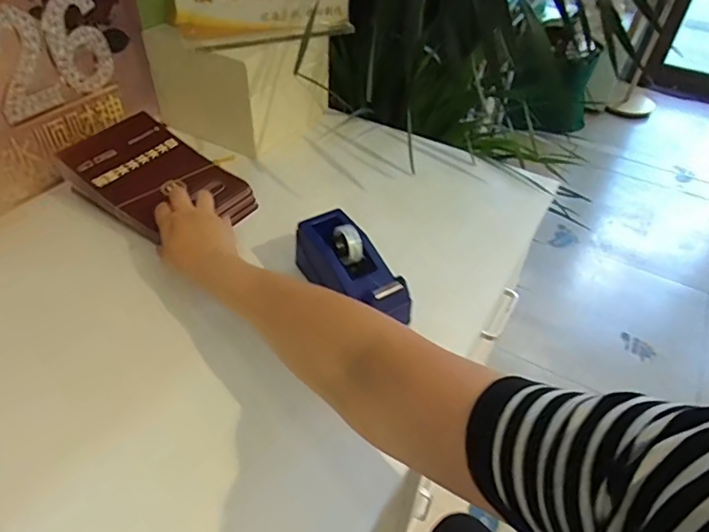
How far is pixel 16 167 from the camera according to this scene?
67.0 centimetres

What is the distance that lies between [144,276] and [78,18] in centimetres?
36.3

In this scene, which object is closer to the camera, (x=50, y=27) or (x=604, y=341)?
(x=50, y=27)

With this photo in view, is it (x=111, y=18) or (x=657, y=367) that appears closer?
(x=111, y=18)

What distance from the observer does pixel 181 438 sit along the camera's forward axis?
1.491ft

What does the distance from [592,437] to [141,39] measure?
79.3 cm

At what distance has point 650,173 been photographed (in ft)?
7.66

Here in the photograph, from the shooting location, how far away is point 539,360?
1435 mm

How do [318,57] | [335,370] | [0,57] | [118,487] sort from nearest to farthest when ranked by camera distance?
1. [335,370]
2. [118,487]
3. [0,57]
4. [318,57]

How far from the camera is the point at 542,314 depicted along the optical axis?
1.73m

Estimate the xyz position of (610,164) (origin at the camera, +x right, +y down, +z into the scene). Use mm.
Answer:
(1259, -501, 2491)

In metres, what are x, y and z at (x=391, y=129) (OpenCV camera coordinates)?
(0.063, -0.230, 0.854)

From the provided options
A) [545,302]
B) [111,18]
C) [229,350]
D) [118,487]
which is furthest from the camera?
[545,302]

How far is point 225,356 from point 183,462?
0.355 ft

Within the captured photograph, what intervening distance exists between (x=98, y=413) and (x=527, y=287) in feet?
5.01

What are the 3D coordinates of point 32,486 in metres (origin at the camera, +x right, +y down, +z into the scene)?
(-0.266, 0.181, 0.418)

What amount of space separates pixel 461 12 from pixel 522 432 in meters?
0.68

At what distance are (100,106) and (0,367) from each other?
414 millimetres

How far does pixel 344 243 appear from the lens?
538 mm

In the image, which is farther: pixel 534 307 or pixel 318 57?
pixel 534 307

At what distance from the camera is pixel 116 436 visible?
17.91 inches

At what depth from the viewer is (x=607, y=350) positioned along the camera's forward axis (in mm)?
1619

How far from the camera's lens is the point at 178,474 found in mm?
431
